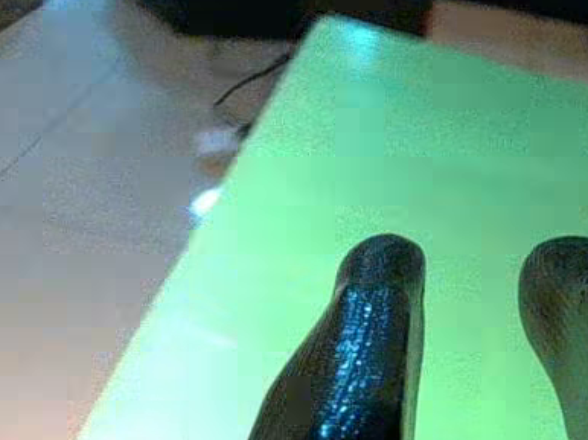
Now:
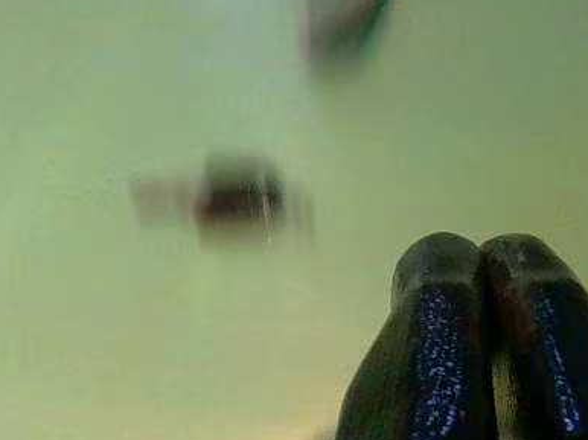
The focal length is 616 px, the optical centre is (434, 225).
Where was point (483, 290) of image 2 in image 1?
on the gripper
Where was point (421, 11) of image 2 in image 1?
out of view
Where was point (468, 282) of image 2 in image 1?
on the gripper
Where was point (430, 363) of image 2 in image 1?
on the gripper
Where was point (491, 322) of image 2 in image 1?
on the gripper
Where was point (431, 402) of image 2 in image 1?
on the gripper
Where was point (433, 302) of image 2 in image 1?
on the gripper
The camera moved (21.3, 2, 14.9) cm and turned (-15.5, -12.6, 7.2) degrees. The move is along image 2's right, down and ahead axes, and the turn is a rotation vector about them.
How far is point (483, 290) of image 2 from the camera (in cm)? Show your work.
Match in image 1: it moves with the camera, so can't triangulate
Depth ≈ 8.4 cm
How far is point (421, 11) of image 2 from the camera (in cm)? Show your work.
Match in image 1: out of view, so can't triangulate
Depth ≈ 18.5 cm
